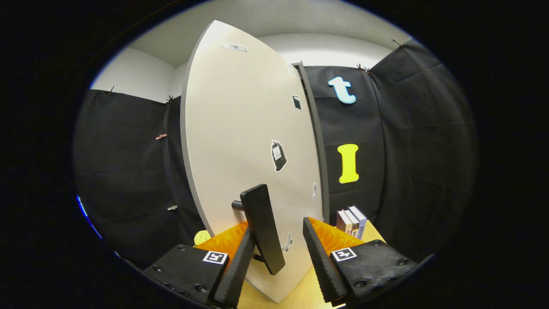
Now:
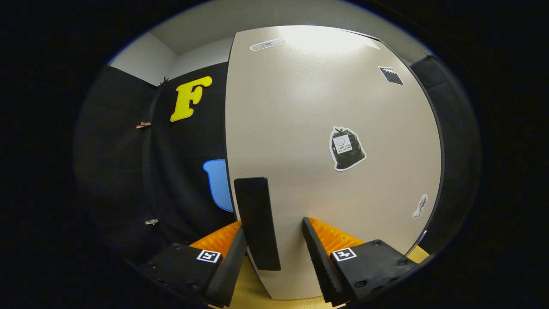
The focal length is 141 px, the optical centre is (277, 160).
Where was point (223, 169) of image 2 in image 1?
hidden
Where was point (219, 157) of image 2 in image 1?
hidden
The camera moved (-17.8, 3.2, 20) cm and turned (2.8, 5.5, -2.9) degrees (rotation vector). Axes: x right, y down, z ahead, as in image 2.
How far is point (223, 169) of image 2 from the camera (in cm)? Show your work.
Same point in image 1: hidden, so can't triangulate
Depth by eye ≈ 62.1 cm
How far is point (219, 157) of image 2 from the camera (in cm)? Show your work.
Same point in image 1: hidden, so can't triangulate
Depth by eye ≈ 62.8 cm
